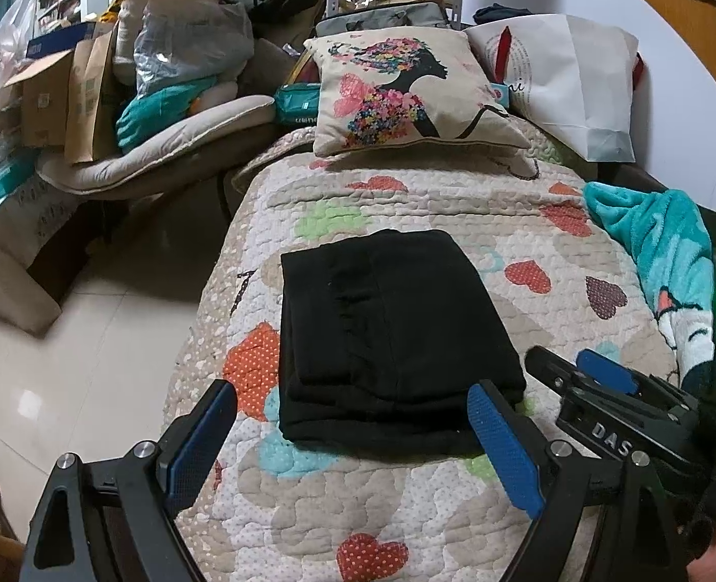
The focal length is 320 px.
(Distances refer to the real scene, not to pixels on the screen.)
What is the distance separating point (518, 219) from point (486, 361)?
296 mm

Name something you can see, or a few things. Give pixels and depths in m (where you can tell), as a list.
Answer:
- white bag [574,78]: 0.408 m
- black pants [390,339]: 0.220 m
- teal blanket [661,236]
- mattress [175,139]: 0.476 m
- heart-patterned quilt [405,503]: 0.175 m
- flower-print cushion [405,93]: 0.434 m

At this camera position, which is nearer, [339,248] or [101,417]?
[339,248]

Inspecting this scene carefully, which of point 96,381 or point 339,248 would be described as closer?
point 339,248

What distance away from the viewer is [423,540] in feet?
0.51

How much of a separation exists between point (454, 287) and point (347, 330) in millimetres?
98

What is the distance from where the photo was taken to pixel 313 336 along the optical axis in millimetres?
216

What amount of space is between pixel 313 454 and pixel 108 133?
31.14 inches

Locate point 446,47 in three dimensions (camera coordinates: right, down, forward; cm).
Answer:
(18.0, -48.7, 47.2)

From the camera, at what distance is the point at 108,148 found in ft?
1.64

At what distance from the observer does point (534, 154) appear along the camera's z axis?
0.58 m

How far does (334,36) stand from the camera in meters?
0.51

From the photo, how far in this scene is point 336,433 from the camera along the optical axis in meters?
0.19

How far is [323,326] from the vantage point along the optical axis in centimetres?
22.3

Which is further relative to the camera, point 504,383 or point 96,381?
point 96,381

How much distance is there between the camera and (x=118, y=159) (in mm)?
494

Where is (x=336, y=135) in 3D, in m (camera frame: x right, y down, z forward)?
(-0.033, -0.246, 0.454)

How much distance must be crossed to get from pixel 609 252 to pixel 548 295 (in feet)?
0.59
